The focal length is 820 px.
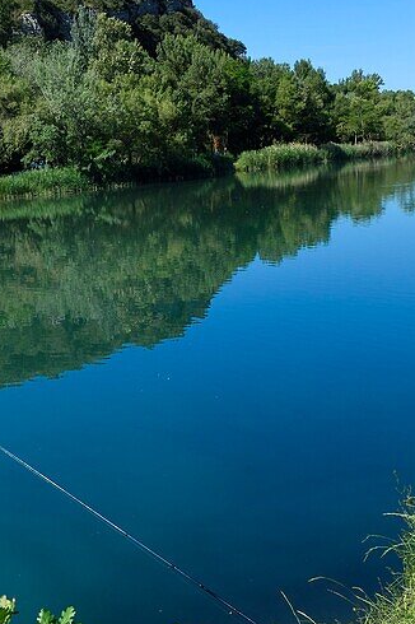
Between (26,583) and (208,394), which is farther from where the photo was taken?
(208,394)

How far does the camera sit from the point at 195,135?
6522 centimetres

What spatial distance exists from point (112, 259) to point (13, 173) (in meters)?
24.6

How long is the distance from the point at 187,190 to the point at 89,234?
61.5 feet

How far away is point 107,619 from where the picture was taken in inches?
243

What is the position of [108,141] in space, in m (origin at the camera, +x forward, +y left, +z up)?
(48.06, 5.56, 9.58)

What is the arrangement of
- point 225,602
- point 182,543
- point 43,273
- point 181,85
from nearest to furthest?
1. point 225,602
2. point 182,543
3. point 43,273
4. point 181,85

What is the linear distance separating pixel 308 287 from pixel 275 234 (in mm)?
9296

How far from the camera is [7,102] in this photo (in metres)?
46.1

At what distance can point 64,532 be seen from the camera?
25.3 ft

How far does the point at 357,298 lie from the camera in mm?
17741

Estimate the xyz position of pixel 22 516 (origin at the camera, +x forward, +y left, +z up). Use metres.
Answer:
(8.12, 1.83, -2.03)

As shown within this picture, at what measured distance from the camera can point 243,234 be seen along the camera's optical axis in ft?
94.4

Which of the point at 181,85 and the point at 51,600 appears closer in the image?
the point at 51,600

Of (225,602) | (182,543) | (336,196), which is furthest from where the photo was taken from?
(336,196)

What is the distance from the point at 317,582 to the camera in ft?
21.4

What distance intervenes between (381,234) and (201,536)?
21.0m

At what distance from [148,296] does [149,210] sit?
17.5 meters

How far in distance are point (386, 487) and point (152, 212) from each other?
28.7 m

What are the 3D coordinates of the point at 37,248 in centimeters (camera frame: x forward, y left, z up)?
(2665, 537, 196)

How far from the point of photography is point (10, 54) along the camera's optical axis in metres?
52.5

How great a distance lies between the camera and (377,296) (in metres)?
17.8

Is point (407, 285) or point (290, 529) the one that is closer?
point (290, 529)
